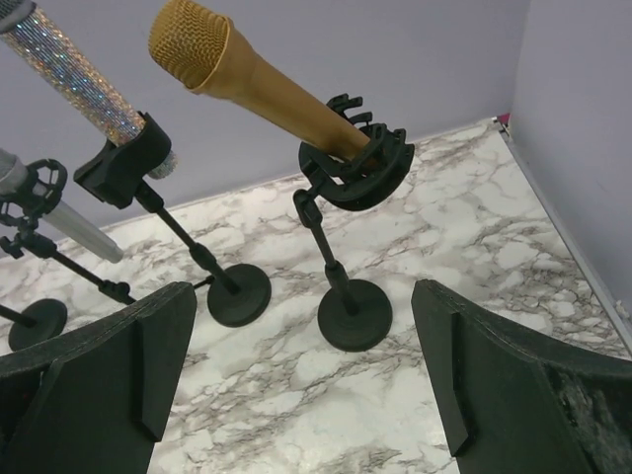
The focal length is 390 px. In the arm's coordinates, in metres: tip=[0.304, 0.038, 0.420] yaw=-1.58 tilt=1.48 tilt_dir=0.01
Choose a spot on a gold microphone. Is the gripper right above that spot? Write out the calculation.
Gold microphone: pixel (196, 43)
Where the gripper would land: (396, 438)
Gap right in the picture ≈ -0.053 m
Gap up in the picture ≈ 0.143 m
Picture right, in the arm's axes = (cos(yaw), sin(yaw)) = (cos(-1.58), sin(-1.58)) = (-0.009, -1.000)
Picture up, in the arm's axes = (-sin(yaw), cos(yaw)) = (1.000, -0.009)
Move = gap right × picture right + gap up × picture up = -0.053 × (-0.009, -1.000) + 0.143 × (1.000, -0.009) = (0.143, 0.052) m
New position = tip + move = (0.304, 0.038) + (0.143, 0.052) = (0.447, 0.090) m
Distance to move = √(0.143² + 0.052²) = 0.152 m
Lined up (within 0.02 m)? 0.152 ≥ 0.02, so no
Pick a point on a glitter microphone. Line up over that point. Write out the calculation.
Glitter microphone: pixel (27, 30)
Where the gripper would land: (396, 438)
Gap right in the picture ≈ -0.208 m
Gap up in the picture ≈ 0.229 m
Picture right, in the arm's axes = (cos(yaw), sin(yaw)) = (cos(-1.58), sin(-1.58)) = (-0.009, -1.000)
Picture up, in the arm's axes = (-sin(yaw), cos(yaw)) = (1.000, -0.009)
Move = gap right × picture right + gap up × picture up = -0.208 × (-0.009, -1.000) + 0.229 × (1.000, -0.009) = (0.231, 0.206) m
New position = tip + move = (0.304, 0.038) + (0.231, 0.206) = (0.535, 0.244) m
Distance to move = √(0.231² + 0.206²) = 0.310 m
Lined up before the move (within 0.02 m)? 0.310 ≥ 0.02, so no
